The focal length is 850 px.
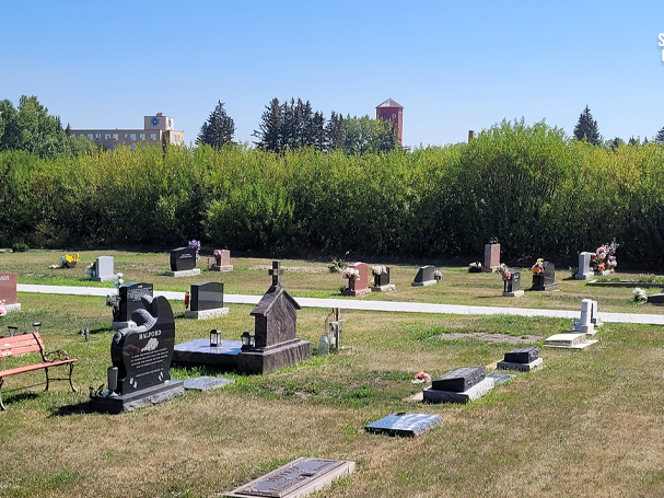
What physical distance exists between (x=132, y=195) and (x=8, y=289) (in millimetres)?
24721

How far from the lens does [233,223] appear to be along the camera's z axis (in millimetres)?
42036

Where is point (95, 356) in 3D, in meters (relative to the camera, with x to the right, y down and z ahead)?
(-4.12, 1.87, 15.00)

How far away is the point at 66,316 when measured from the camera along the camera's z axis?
19.8 metres

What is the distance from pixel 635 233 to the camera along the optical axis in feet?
116

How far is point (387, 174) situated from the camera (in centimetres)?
4103

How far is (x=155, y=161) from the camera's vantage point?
46.6 meters

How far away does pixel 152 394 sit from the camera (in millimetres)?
11459

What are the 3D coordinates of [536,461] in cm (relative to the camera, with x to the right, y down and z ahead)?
(211, 219, 878)

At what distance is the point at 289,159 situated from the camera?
4521cm

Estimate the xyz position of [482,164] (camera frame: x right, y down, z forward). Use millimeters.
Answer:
(6944, -3874, 39005)

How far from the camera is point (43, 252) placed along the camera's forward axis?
4221 cm

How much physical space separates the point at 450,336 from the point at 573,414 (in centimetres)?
630

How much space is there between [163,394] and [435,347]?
5.86 meters

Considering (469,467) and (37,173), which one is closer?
(469,467)

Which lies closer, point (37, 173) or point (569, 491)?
point (569, 491)

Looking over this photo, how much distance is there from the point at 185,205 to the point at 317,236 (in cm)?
718

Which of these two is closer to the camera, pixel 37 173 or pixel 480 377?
pixel 480 377

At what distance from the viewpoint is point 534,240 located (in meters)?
37.6

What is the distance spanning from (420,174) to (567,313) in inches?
817

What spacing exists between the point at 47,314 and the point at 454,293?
11744mm

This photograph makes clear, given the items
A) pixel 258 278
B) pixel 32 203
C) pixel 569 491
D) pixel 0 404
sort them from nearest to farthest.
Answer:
pixel 569 491
pixel 0 404
pixel 258 278
pixel 32 203

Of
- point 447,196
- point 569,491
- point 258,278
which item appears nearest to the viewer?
point 569,491
